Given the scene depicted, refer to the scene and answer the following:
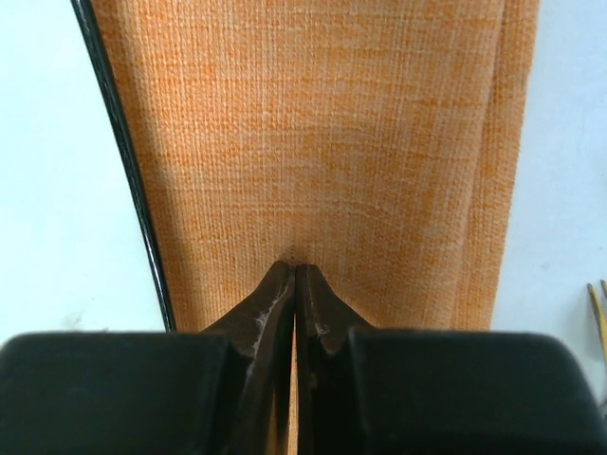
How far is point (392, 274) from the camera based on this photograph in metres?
0.151

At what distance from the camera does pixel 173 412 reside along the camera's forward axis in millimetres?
29

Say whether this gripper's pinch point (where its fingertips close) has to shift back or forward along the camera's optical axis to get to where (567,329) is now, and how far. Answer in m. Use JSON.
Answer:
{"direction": "forward", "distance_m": 0.036}

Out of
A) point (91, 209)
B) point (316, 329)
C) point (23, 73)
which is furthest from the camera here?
point (91, 209)

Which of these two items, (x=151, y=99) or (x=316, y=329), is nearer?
(x=316, y=329)

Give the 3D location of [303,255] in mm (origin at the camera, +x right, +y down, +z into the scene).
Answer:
(1, 12, 149)

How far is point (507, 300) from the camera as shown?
0.173m

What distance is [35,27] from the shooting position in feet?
0.360

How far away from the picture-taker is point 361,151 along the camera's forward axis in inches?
5.17

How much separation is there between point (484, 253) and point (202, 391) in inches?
5.78

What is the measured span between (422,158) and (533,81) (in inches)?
1.82

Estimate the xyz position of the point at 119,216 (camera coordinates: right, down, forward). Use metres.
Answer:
(-0.068, -0.003, 0.139)

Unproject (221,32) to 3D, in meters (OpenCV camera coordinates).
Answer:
(-0.025, -0.060, 0.115)

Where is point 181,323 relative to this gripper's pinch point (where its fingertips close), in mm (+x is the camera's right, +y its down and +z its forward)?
(-49, 24, 11)

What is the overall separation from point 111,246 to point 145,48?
74mm

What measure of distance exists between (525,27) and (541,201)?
2.68 inches

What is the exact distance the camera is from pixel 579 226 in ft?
0.517

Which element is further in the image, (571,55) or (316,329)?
(571,55)

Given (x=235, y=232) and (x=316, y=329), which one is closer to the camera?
(x=316, y=329)

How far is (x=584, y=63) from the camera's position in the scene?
12.7cm

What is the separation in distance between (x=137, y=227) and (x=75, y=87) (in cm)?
5.2

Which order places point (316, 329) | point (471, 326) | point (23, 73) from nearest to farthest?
point (316, 329)
point (23, 73)
point (471, 326)

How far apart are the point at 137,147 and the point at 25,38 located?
1.69 inches

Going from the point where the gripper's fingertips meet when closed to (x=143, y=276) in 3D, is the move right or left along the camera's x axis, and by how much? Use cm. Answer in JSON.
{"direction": "left", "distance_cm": 6.2}

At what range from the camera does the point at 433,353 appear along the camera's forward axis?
0.032m

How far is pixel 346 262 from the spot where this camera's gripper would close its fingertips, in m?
0.021

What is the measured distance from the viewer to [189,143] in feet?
0.424
